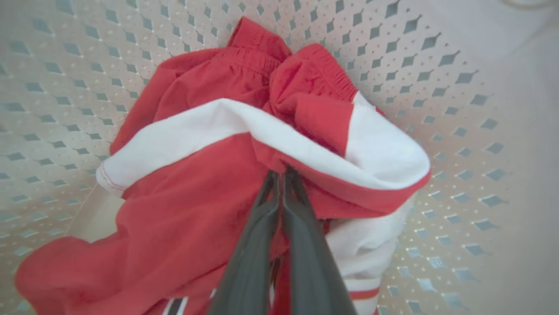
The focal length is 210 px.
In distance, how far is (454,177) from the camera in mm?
115

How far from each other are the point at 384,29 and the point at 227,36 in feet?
0.397

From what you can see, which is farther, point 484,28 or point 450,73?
point 450,73

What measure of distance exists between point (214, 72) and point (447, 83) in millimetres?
157

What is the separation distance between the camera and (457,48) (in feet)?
0.321

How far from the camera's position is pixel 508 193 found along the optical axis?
90mm

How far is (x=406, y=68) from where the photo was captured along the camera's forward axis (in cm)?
12.2

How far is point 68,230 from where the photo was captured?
0.159 m

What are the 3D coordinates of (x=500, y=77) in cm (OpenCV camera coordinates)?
(10.0, -4.1, 9.1)

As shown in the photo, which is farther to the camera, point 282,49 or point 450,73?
point 282,49

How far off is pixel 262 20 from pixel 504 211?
0.185 metres

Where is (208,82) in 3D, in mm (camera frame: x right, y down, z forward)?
(-57, -67, 166)

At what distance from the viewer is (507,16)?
78 mm

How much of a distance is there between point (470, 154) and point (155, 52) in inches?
8.23

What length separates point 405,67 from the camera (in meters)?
0.122

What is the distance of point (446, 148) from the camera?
121mm

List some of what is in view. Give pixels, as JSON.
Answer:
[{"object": "red clothing", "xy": [183, 218]}]

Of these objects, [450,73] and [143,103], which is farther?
[143,103]
